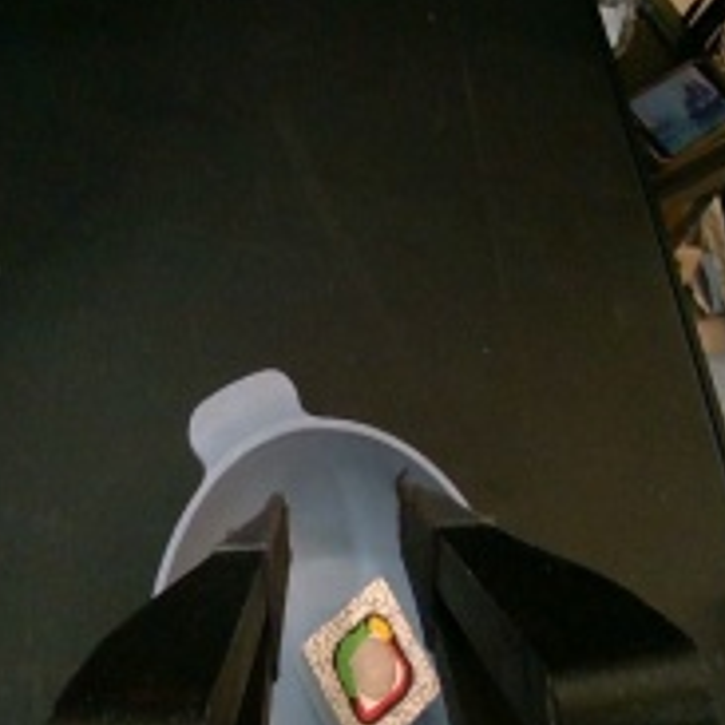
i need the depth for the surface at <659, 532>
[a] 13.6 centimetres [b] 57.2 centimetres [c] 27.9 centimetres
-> c
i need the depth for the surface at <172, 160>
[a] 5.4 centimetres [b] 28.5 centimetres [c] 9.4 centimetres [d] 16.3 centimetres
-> b
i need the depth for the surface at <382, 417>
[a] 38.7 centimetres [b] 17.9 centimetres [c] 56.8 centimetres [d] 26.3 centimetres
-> d
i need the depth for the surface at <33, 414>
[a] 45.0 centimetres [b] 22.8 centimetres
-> b
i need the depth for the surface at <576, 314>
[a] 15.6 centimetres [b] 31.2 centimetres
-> b
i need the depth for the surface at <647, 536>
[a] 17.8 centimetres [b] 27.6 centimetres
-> b
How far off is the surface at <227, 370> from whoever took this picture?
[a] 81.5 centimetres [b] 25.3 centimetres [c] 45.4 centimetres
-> b
